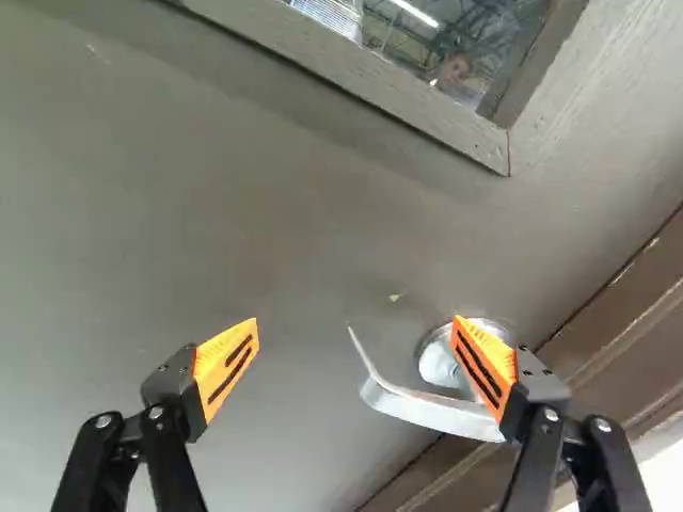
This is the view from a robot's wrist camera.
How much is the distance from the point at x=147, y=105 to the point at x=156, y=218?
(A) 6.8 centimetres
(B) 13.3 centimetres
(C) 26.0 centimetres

A

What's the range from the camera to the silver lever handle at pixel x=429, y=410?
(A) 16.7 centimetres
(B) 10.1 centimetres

A

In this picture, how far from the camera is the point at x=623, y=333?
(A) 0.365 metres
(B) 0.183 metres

B

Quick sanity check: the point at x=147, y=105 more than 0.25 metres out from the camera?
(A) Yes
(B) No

B

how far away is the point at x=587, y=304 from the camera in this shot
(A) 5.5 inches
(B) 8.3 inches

B

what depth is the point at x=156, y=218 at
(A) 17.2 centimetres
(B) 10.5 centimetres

A

